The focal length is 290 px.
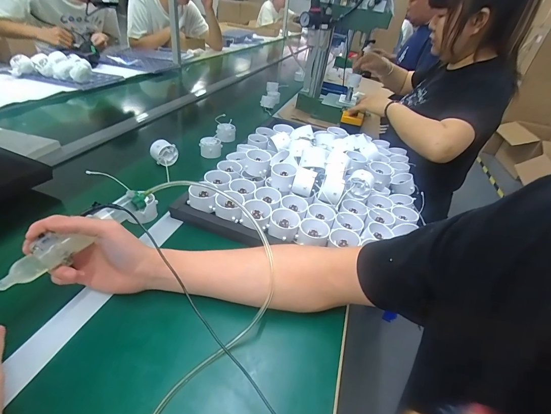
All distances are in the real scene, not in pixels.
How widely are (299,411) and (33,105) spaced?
3.641 feet

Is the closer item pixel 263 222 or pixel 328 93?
pixel 263 222

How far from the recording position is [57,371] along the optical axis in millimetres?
306

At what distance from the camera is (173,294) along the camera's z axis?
1.258 ft

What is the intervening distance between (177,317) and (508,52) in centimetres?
98.8

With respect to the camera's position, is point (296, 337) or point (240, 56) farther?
point (240, 56)

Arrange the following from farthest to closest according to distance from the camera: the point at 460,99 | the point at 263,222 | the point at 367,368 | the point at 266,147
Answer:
the point at 460,99 > the point at 266,147 > the point at 367,368 > the point at 263,222

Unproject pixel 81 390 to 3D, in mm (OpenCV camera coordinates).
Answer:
(-196, 185, 297)

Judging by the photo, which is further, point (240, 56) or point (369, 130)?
point (240, 56)

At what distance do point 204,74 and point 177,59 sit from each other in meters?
0.449

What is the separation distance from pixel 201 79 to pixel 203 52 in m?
0.188

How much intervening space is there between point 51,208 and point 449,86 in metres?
1.051

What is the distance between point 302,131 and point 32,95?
0.963 meters

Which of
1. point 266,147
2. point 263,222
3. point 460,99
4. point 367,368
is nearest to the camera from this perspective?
point 263,222

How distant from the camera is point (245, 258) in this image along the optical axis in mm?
396

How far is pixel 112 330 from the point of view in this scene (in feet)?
1.132

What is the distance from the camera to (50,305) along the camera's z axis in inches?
19.68

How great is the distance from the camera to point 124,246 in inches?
14.06

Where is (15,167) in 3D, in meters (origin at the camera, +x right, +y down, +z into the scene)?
(-0.468, -0.071, 0.530)

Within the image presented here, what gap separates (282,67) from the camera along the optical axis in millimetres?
2152

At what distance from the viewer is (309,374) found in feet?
1.123

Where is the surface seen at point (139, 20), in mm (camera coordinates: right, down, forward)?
(-816, -1116, 1763)

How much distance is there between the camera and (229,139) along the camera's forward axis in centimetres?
81.7
